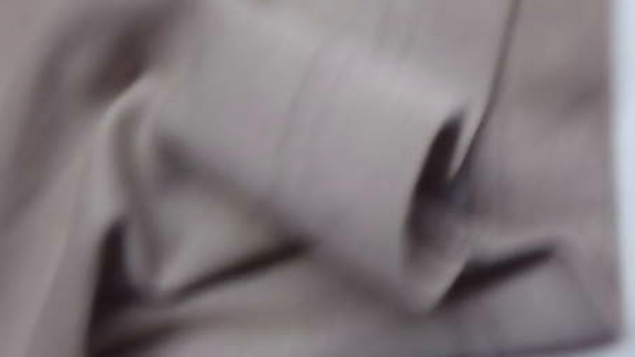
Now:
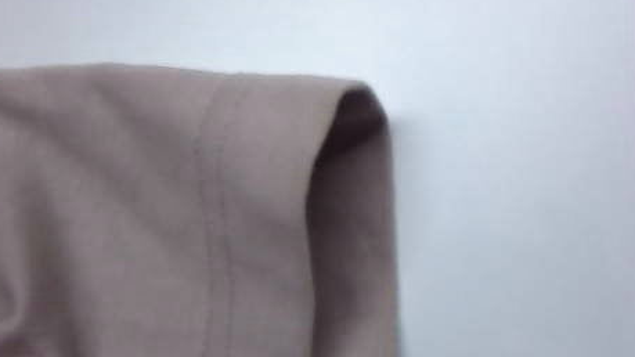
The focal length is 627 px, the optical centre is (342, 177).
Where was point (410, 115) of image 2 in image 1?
out of view
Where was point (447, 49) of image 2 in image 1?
out of view
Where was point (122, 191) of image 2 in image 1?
out of view
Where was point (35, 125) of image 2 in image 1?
out of view
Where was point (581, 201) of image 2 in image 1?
out of view
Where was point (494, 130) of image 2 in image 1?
out of view
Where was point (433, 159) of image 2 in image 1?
out of view
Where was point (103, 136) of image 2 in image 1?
out of view
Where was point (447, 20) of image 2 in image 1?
out of view
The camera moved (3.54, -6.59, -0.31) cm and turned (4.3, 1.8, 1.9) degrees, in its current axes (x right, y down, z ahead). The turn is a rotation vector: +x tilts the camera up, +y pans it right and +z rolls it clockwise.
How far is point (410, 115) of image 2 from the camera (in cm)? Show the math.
Match in image 1: out of view, so can't triangulate
Depth by eye ≈ 13.1 cm
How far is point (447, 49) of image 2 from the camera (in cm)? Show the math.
Match in image 1: out of view, so can't triangulate
Depth by eye ≈ 13.0 cm
